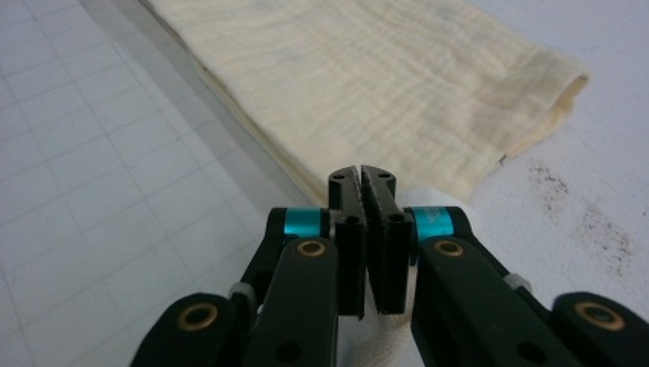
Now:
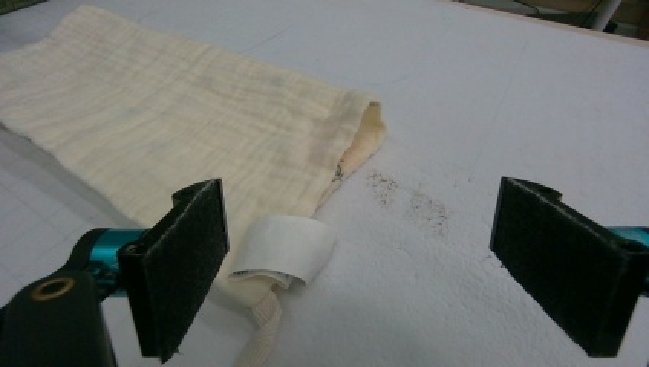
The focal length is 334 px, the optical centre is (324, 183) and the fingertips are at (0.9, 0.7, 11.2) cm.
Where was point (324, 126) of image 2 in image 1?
[497, 88]
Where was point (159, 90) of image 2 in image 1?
out of view
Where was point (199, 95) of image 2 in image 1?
[344, 5]
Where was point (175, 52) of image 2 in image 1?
out of view
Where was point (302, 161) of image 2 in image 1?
[462, 127]
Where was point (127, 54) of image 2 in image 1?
out of view
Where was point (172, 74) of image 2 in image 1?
out of view
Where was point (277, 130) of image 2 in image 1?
[434, 77]
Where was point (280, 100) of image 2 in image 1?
[446, 38]
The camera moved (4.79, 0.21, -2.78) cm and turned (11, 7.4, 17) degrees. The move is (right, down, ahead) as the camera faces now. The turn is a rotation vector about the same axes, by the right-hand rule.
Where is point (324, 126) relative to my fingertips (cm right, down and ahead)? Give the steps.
In image 1: (497, 88)
Lens distortion: small
Corrected for the turn = (497, 88) rotated by (-11, -7.4, -17) degrees = (417, 121)
Parallax in x = 417 − 324 = 93 px
Pixels from centre = 417 − 324 = 93 px
Depth = (focal length × move right − pixels from centre × move ahead) / parallax = (334 × 4.79 − 93 × (-2.78)) / 93 = (1599.86 − (-258.54)) / 93 = 1858.4 / 93 = 20.0 cm
Right of the camera = (x − centre x) × depth / focal length = (324 − 324) × 20.0 / 334 = 0.0 cm
Down from the camera = (y − centre y) × depth / focal length = (126 − 183) × 20.0 / 334 = -3.4 cm
From the fingertips = (right, down, depth) − fingertips = (0.0, -3.4, 20.0) − (0.9, 0.7, 11.2) = (-0.9, -4.1, 8.8) cm
Would the fingertips close on that exact spot? no
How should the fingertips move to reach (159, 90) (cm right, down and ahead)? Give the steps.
In image 1: out of view, so can't triangulate
Depth by eye ≈ 23.4 cm
Right of the camera = (x − centre x) × depth / focal length = (159 − 324) × 23.4 / 334 = -11.6 cm
Down from the camera = (y − centre y) × depth / focal length = (90 − 183) × 23.4 / 334 = -6.5 cm
From the fingertips = (right, down, depth) − fingertips = (-11.6, -6.5, 23.4) − (0.9, 0.7, 11.2) = (-12.5, -7.2, 12.2) cm
Would the fingertips close on that exact spot? no
